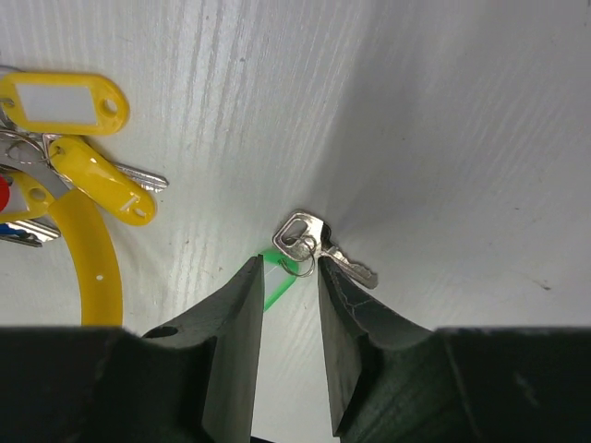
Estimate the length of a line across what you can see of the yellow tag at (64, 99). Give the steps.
True size ≈ 2.2 cm
Edges: (63, 132), (65, 73)
Size in pixels = √((65 - 63)² + (132 - 73)²) = 59 px
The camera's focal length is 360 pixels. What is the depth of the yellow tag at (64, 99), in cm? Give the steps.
Distance from the camera = focal length × true size / size in pixels = 360 × 2.2 / 59 = 13.4 cm
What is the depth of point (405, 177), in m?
0.14
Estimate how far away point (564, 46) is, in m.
0.10
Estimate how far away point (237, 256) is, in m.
0.17
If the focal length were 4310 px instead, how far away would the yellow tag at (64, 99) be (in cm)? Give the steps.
Distance from the camera = focal length × true size / size in pixels = 4310 × 2.2 / 59 = 160.7 cm
